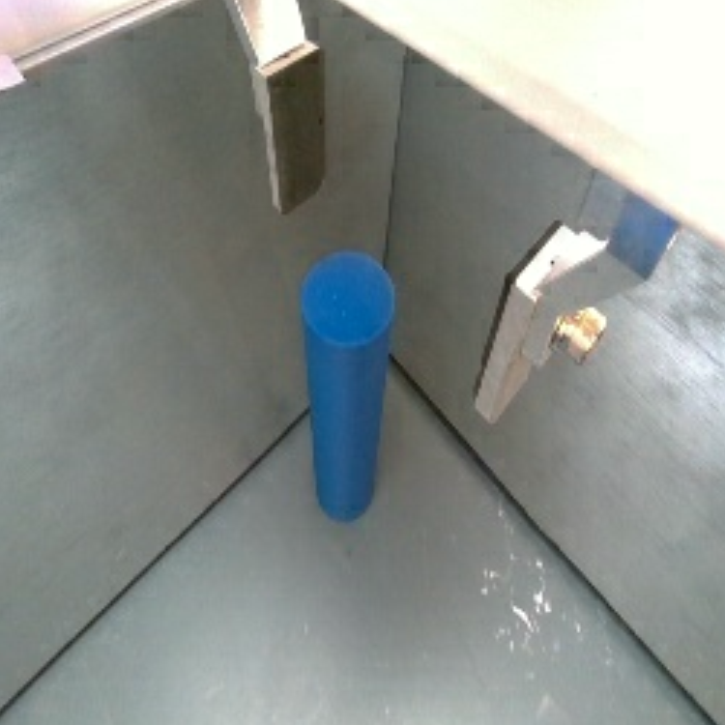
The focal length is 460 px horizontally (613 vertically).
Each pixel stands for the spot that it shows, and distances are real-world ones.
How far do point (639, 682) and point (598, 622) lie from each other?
31 millimetres

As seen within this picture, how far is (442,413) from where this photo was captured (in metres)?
0.345

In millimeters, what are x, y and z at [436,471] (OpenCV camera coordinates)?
(53, 58, 325)

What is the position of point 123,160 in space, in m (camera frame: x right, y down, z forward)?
(-0.136, -0.086, 0.256)

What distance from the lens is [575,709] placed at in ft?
0.859

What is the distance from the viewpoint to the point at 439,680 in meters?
0.266

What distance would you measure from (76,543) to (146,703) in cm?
8.0

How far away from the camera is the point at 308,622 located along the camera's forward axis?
0.277m

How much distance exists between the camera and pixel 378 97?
0.336 meters

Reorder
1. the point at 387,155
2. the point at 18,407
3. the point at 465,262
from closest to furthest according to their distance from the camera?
the point at 18,407 < the point at 465,262 < the point at 387,155

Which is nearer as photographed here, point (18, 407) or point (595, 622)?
point (18, 407)

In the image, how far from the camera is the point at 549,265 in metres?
0.104

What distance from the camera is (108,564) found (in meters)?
0.267

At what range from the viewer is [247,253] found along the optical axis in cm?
30.0

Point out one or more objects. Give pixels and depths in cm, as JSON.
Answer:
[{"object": "slim blue cylinder peg", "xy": [349, 387], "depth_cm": 20.2}]

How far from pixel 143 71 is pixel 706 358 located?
0.345 m

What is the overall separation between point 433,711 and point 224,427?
182mm

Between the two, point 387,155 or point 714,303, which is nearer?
point 714,303
